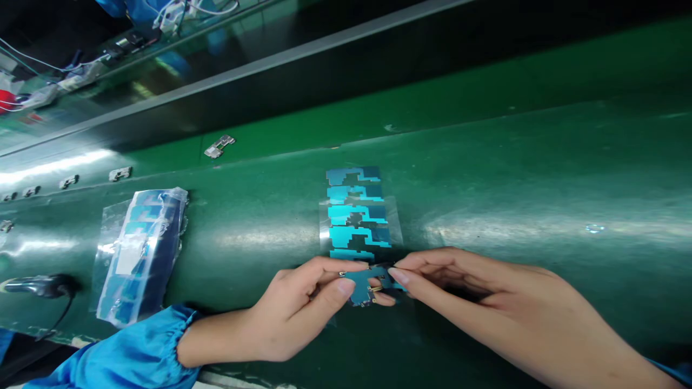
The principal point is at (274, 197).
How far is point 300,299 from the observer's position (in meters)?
0.15

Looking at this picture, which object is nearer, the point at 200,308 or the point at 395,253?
the point at 395,253

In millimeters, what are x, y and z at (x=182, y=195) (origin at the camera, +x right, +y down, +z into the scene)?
(-161, -5, 300)

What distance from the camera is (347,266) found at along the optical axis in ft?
0.53

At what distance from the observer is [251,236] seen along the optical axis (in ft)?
0.82

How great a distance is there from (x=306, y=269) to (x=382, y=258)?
10.1 cm

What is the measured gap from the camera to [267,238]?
24.3cm

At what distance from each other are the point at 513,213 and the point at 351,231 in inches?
6.24

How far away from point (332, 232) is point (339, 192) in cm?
7.1

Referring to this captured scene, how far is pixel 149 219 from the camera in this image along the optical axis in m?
0.28

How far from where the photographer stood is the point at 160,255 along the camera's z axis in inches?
10.19

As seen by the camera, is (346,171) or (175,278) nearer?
(346,171)

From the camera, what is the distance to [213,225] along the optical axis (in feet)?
0.91

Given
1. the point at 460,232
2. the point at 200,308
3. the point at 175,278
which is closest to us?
the point at 460,232

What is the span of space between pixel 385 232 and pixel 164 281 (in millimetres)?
332

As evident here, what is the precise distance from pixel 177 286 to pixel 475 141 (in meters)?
0.48

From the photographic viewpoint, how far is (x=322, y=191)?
9.50 inches

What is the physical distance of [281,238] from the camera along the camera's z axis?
0.776 ft

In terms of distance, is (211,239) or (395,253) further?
(211,239)

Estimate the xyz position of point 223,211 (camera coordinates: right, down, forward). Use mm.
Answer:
(-84, 29, 283)

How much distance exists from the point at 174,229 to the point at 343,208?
0.27m

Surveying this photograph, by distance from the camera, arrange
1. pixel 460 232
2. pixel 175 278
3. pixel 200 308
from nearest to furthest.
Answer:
pixel 460 232 < pixel 200 308 < pixel 175 278

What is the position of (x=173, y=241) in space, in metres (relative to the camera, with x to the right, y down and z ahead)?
(-0.165, 0.096, 0.282)
